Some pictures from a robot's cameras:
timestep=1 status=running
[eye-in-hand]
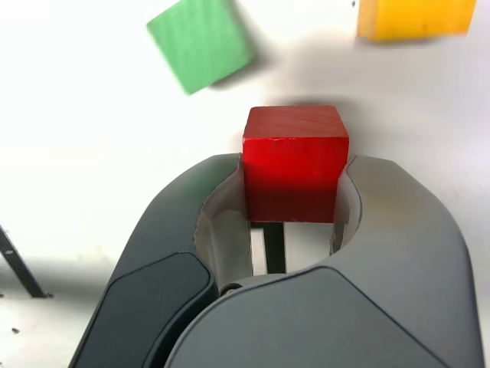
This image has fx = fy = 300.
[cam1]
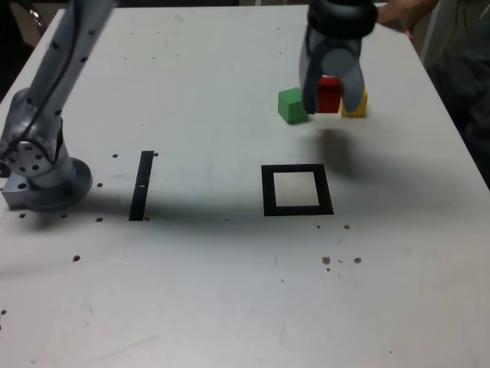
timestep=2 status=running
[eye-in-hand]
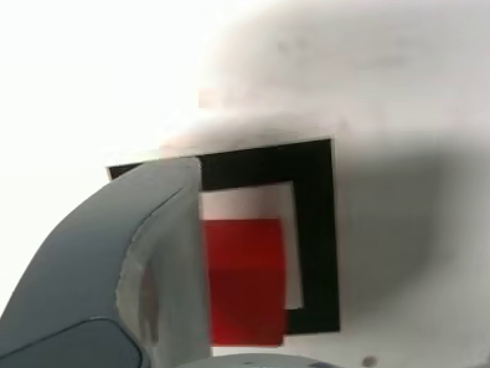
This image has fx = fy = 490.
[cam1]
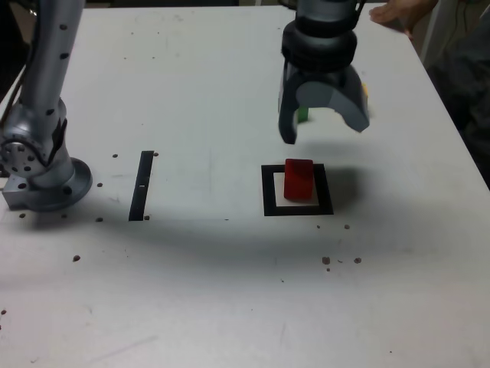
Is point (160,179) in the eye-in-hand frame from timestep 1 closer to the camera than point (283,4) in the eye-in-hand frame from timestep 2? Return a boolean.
false

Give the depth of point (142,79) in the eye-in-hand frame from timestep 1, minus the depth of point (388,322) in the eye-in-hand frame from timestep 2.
-49 mm

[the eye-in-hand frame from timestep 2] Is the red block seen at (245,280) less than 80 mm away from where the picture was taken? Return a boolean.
false

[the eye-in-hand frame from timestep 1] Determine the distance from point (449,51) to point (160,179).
~208 mm

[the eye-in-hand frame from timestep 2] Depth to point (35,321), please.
~73 mm

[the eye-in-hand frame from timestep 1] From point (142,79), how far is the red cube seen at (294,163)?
~138 mm

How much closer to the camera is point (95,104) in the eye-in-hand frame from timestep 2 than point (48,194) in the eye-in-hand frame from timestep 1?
58 mm

